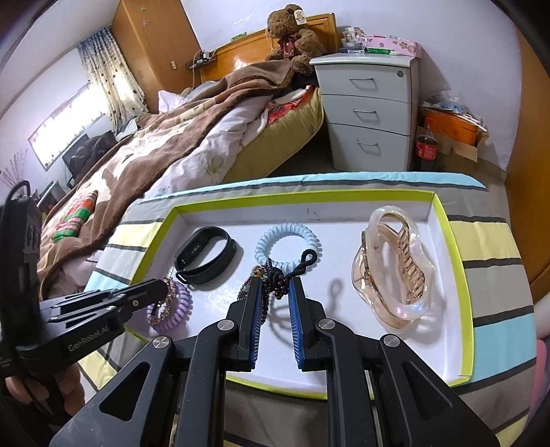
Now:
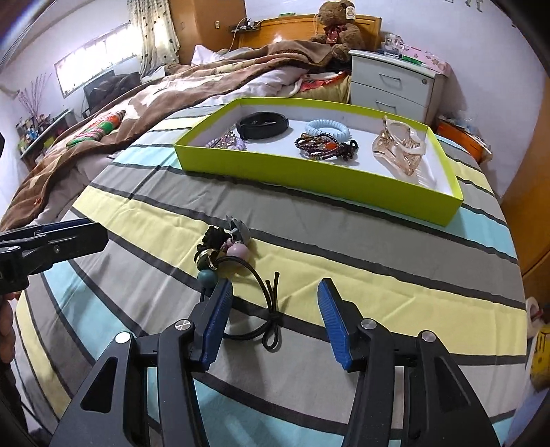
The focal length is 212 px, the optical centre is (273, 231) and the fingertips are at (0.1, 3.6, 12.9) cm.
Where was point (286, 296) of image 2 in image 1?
out of view
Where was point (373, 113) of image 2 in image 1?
[347, 194]
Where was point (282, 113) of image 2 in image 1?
[229, 225]
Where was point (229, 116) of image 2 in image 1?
[172, 234]
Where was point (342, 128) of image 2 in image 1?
[307, 235]
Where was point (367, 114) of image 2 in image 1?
[340, 199]
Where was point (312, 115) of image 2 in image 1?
[270, 213]
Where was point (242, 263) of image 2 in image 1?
out of view
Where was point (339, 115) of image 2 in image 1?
[302, 208]
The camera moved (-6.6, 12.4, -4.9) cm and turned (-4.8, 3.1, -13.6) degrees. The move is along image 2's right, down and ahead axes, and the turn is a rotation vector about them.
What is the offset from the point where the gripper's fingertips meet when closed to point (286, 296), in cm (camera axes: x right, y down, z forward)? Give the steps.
Match in image 1: out of view, so can't triangulate
Depth by eye ≈ 12.5 cm
Right of the camera ≈ 0.8 cm
Down from the camera ≈ 4.0 cm
Offset = (right, down, depth) − fingertips = (0.8, 4.0, 12.5) − (0.1, 3.6, 12.9) = (0.7, 0.4, -0.4) cm
Would the fingertips close on that exact spot? yes
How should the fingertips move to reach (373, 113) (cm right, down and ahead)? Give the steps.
Match in image 1: (347, 194)
Lens distortion: too large to triangulate
Depth by eye ≈ 22.4 cm
Right of the camera ≈ 13.0 cm
Down from the camera ≈ -15.4 cm
Offset = (right, down, depth) − fingertips = (13.0, -15.4, 22.4) − (0.1, 3.6, 12.9) = (12.9, -19.0, 9.5) cm
Would the fingertips close on that exact spot? no
